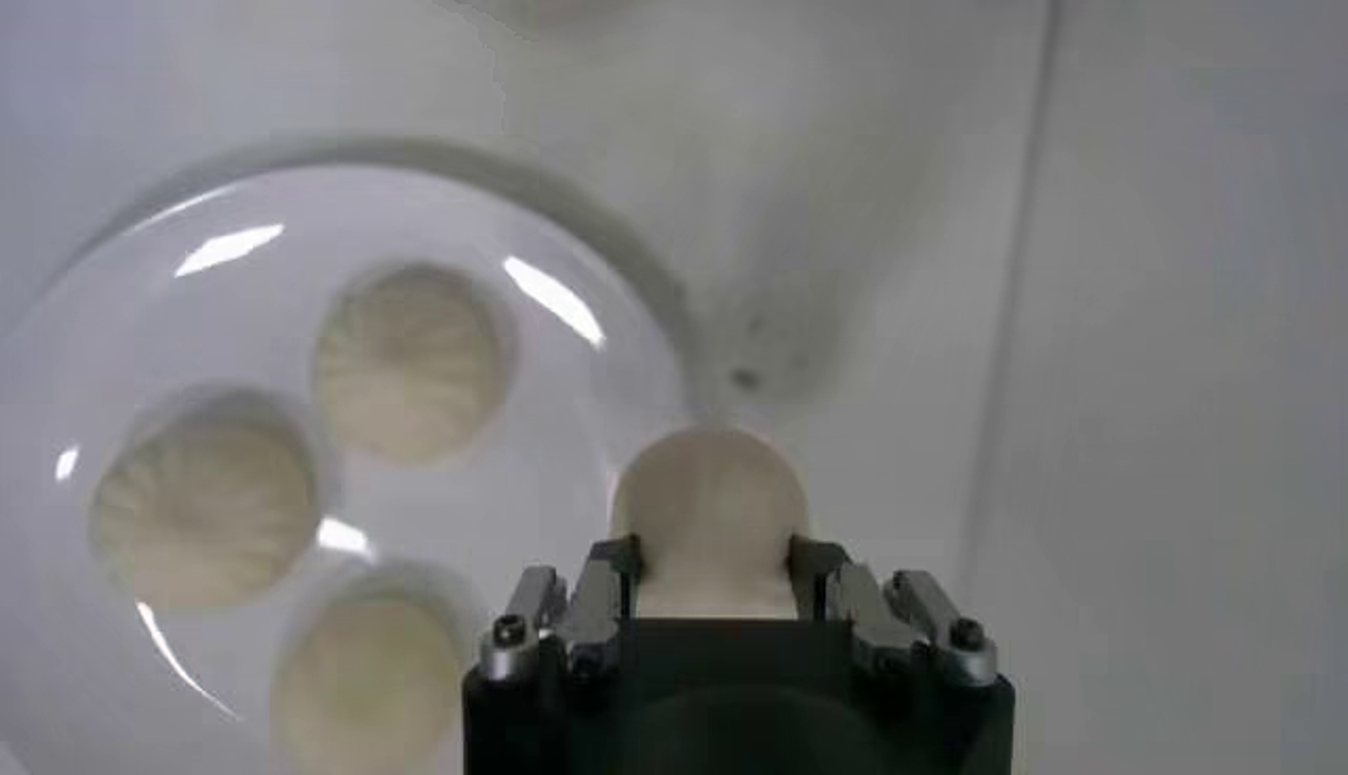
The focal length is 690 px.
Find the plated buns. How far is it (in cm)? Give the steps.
Location: (411, 363)
Endpoints: (319, 405), (497, 330)
Size in the image = sqrt((497 - 319)**2 + (405 - 330)**2) = 193 px
Real size ~ 8.9 cm
Distance from the camera = focal length * real size / size in the image = 690 * 8.9 / 193 = 31.8 cm
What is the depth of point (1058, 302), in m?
0.406
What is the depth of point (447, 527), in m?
0.337
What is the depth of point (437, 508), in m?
0.335
